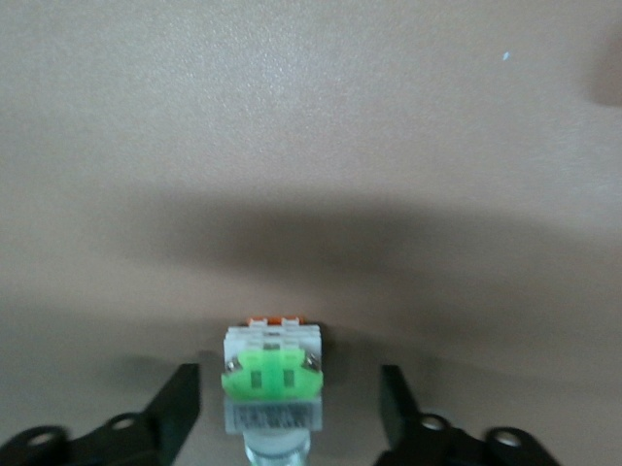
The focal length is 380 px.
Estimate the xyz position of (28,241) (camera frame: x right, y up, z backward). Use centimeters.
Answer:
(-11.2, -0.2, -14.6)

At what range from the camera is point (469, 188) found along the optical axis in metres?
0.15

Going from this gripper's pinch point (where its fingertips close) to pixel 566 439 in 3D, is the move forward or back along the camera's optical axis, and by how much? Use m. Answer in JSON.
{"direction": "forward", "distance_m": 0.022}

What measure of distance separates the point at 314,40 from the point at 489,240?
105 millimetres

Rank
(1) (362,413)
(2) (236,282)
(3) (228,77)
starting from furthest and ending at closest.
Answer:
(1) (362,413) > (2) (236,282) > (3) (228,77)

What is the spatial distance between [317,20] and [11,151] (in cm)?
12.1

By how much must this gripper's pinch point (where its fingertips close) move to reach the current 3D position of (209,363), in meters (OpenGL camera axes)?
(-0.036, 0.007, 0.000)

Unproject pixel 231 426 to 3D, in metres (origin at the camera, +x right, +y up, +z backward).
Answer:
(-0.032, -0.073, -0.145)

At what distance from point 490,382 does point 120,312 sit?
169mm

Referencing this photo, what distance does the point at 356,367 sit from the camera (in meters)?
0.17

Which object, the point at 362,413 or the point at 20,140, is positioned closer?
the point at 20,140

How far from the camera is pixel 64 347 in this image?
0.16 meters

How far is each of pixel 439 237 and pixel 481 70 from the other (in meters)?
0.07

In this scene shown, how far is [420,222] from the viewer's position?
153 millimetres

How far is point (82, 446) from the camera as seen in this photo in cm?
10.6

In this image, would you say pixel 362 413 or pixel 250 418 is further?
pixel 362 413

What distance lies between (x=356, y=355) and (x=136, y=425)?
9.2cm

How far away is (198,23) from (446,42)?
0.09 metres

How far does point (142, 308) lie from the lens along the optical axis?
6.15 inches

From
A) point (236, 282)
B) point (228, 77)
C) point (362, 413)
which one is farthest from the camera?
point (362, 413)

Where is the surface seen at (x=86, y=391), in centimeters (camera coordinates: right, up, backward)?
(-10.1, -6.9, -16.6)

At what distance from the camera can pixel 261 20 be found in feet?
0.43

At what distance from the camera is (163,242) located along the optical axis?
149mm

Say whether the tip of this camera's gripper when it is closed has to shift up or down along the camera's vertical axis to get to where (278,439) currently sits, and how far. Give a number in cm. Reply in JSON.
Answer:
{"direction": "down", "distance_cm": 2.0}

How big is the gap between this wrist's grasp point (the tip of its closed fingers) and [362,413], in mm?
40

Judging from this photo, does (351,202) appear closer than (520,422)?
Yes

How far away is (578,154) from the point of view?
0.486 feet
